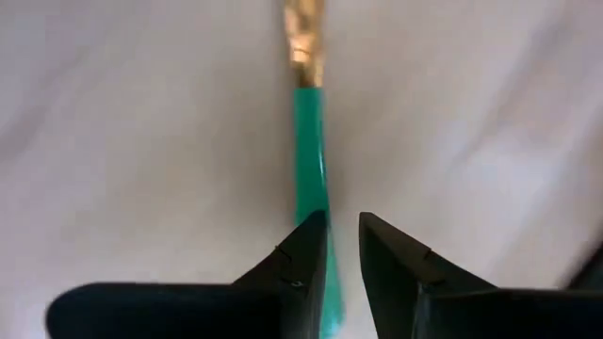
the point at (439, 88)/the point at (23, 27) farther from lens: the point at (439, 88)
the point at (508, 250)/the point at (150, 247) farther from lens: the point at (508, 250)
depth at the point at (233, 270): 116 millimetres
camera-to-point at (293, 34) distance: 96 millimetres
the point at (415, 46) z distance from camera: 106 millimetres
